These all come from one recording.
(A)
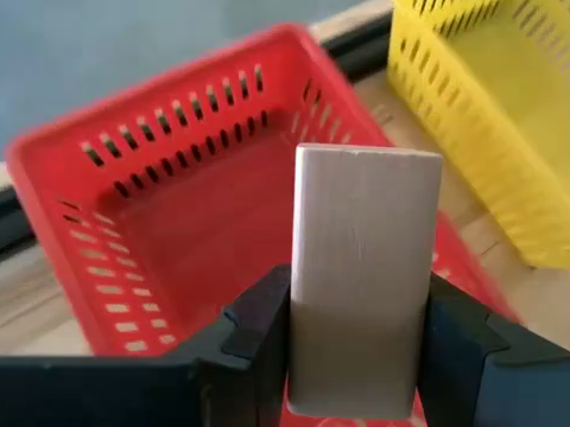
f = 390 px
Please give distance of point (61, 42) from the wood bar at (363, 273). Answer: The actual distance between point (61, 42) and the wood bar at (363, 273) is close to 21.7 cm.
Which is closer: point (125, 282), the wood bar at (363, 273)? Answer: The nearer to the camera, of point (125, 282) and the wood bar at (363, 273), is the wood bar at (363, 273).
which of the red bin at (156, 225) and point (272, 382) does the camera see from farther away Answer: Of the red bin at (156, 225) and point (272, 382), the more distant from the viewpoint is the red bin at (156, 225).
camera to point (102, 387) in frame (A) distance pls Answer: The scene depth at point (102, 387) in frame (A) is 3.6 cm.
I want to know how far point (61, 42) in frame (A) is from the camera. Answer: The depth of point (61, 42) in frame (A) is 21.3 cm.
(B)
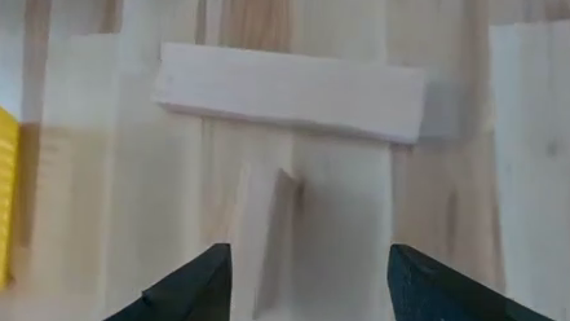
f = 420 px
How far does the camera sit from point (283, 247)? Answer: The estimated depth of point (283, 247) from the camera is 18.6 cm.
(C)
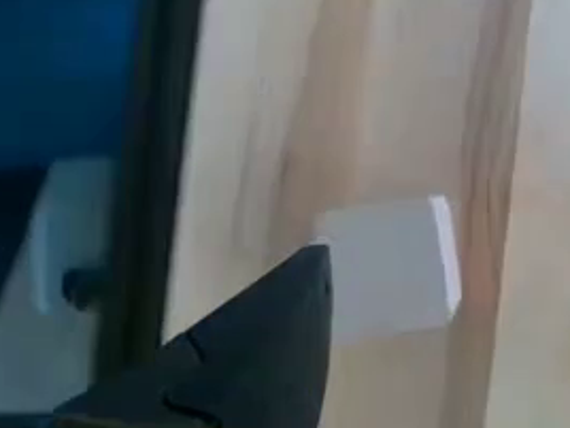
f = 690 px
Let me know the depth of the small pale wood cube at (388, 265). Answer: From the look of it, the small pale wood cube at (388, 265) is 16.4 cm from the camera.
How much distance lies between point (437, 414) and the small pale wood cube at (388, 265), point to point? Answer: As the crow flies, point (437, 414) to the small pale wood cube at (388, 265) is 5.1 cm.
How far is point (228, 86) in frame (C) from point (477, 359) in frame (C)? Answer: distance from point (228, 86) in frame (C) to point (477, 359) in frame (C) is roughly 10.4 cm
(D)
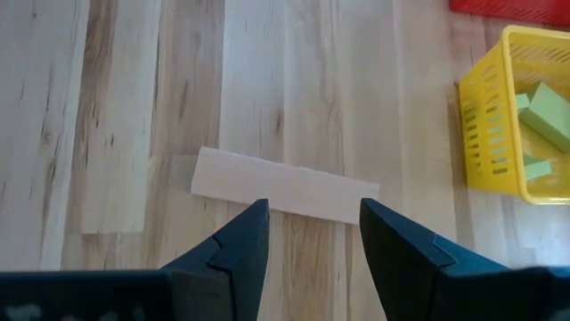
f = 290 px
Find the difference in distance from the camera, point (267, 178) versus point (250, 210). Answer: Along the depth axis, point (267, 178) lies beyond point (250, 210) by 9.4 cm.
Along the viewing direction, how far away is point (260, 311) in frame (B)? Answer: The distance between the camera and point (260, 311) in frame (B) comes out to 18.2 cm.
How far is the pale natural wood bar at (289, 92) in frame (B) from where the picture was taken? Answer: The pale natural wood bar at (289, 92) in frame (B) has a depth from the camera of 18.8 cm.
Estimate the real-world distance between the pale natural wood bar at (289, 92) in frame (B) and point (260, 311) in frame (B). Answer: The Euclidean distance from the pale natural wood bar at (289, 92) in frame (B) to point (260, 311) in frame (B) measures 9.8 cm.
